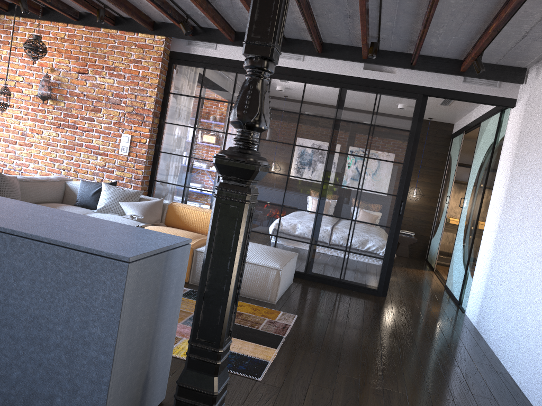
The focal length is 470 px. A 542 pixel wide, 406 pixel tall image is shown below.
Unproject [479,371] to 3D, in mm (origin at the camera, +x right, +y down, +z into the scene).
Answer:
(1611, 1277, 3621)

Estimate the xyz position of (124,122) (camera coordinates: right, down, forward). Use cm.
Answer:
(-182, -104, 585)

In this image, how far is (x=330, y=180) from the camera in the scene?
5542 mm

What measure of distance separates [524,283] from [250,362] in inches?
91.5

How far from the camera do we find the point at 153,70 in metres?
5.73

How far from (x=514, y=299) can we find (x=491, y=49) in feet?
7.65

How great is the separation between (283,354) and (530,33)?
10.7 ft

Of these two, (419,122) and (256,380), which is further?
(419,122)

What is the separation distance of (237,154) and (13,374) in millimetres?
1233

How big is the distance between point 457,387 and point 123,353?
2.44m

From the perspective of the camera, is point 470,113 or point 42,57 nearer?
point 42,57

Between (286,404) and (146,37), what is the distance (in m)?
4.75

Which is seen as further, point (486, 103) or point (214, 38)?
point (214, 38)

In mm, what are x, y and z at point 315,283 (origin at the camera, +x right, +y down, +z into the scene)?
(530, 915, 5564)

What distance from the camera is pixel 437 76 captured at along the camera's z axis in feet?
17.1

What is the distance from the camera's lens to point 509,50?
439 cm

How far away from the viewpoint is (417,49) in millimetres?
4484

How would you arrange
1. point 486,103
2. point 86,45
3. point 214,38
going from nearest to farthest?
point 486,103, point 214,38, point 86,45

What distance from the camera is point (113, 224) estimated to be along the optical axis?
2.31m

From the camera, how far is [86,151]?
19.6 feet

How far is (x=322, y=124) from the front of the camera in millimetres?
5533

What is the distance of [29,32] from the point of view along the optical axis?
6.07 metres

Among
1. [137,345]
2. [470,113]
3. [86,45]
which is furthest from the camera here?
[470,113]
